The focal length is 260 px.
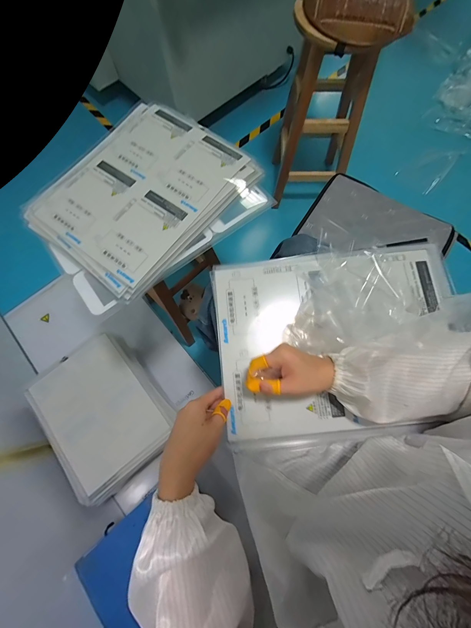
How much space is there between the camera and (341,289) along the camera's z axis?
446 mm

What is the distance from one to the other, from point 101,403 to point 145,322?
364 mm

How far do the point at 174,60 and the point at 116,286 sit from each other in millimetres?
1254

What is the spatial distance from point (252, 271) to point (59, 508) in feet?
2.896

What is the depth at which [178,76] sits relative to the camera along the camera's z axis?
1.212m

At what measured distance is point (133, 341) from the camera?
1021 mm

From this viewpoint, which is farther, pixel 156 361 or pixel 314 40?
pixel 156 361

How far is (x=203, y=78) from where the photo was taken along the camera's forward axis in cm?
123.2

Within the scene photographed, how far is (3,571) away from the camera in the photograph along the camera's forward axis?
0.549m

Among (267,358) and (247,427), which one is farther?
(247,427)

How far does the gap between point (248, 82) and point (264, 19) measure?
24.0 centimetres

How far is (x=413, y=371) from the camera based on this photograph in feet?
1.089

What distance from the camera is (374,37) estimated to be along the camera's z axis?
65.8 centimetres

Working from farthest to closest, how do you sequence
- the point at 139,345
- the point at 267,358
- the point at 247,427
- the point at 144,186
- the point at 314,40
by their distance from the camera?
the point at 139,345
the point at 314,40
the point at 144,186
the point at 247,427
the point at 267,358

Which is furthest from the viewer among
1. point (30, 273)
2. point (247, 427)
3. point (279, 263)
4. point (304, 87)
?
point (30, 273)

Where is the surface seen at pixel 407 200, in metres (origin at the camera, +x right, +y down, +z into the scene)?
(1.116, -0.738, 1.703)

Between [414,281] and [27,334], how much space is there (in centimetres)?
139.3

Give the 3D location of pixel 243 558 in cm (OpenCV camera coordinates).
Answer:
(0.9, 26.5, 28.5)

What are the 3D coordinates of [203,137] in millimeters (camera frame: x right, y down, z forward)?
(-69, -384, 574)

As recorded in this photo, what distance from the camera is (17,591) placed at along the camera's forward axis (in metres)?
0.549

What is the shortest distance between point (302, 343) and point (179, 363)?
0.756m

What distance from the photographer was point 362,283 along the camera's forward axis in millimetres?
441

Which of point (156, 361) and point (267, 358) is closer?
point (267, 358)
